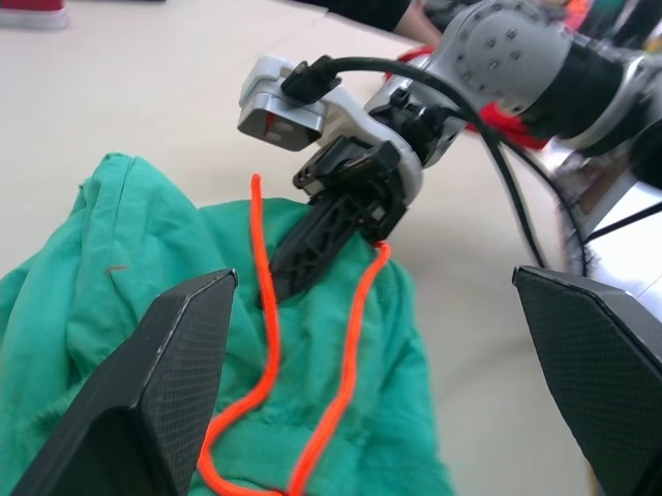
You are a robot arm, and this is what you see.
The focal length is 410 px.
Camera distance of point column 157, row 176? Round it. 0.22 m
Could you estimate how far point column 543, row 17 is from the camera? Round it. 0.23 m
Does point column 187, row 388 sit beyond the 0.15 m mark from the camera? (yes/no) no
Compute the depth of point column 326, row 357 in camera coordinates. Round it. 0.18 m
Point column 508, row 31 and point column 108, row 328: which one is nearer to the camera? point column 108, row 328
How far back from the lens is point column 185, row 396? Round it. 0.07 m
